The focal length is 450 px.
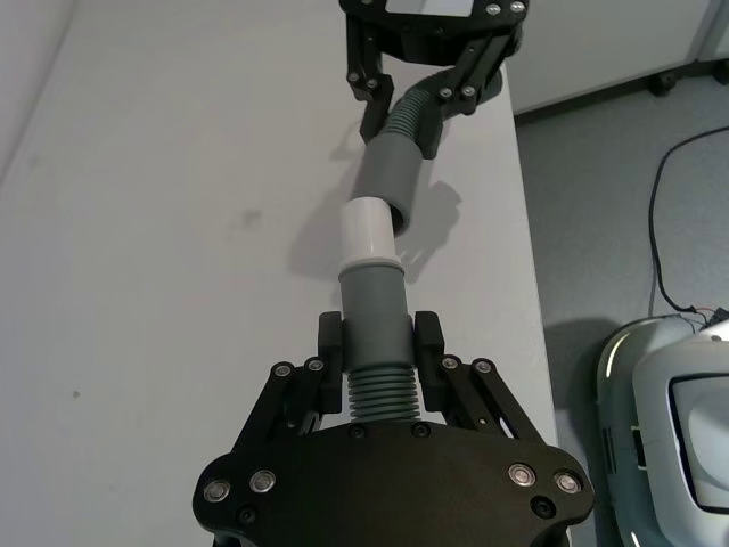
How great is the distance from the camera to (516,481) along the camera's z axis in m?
0.107

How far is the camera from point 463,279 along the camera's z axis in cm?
26.8

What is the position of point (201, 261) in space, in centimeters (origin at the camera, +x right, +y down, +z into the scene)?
(-12.0, -1.0, 33.0)

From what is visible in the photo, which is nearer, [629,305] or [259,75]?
[259,75]

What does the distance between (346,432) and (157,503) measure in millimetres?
214

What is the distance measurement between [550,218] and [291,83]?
0.716 metres

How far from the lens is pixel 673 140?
0.921m

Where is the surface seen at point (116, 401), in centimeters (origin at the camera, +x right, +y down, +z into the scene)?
(-16.9, 8.6, 30.4)

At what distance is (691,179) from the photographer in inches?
34.63

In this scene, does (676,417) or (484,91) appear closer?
(484,91)

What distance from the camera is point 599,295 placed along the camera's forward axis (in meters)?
0.843

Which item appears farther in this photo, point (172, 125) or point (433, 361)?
point (172, 125)

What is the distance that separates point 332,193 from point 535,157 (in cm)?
81.4

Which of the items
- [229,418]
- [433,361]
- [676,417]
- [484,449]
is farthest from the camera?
[676,417]

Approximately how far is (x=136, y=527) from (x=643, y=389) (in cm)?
59.8

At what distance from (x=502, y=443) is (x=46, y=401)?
1.122 feet

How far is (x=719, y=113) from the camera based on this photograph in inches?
36.12

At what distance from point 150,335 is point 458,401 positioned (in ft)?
0.819

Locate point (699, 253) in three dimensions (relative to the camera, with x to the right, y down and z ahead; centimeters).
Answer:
(62.4, -4.0, 82.3)

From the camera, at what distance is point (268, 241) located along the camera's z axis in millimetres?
320

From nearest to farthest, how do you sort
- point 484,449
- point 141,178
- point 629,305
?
point 484,449
point 141,178
point 629,305

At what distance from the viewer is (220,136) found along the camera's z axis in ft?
1.248

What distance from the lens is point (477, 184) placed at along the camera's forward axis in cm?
29.0
